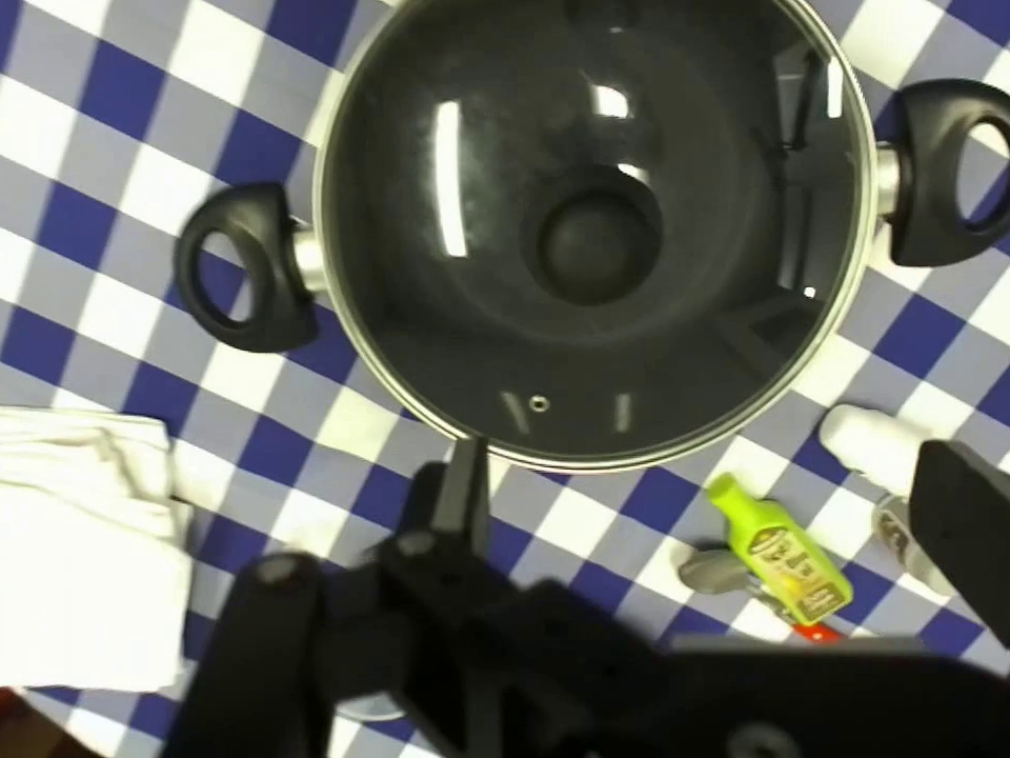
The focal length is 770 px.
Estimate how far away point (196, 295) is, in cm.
36.9
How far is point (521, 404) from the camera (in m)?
0.430
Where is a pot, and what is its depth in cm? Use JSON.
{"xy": [925, 174], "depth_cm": 33.4}
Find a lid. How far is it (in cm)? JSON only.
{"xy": [509, 316], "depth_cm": 46.3}
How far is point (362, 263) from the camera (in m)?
0.412
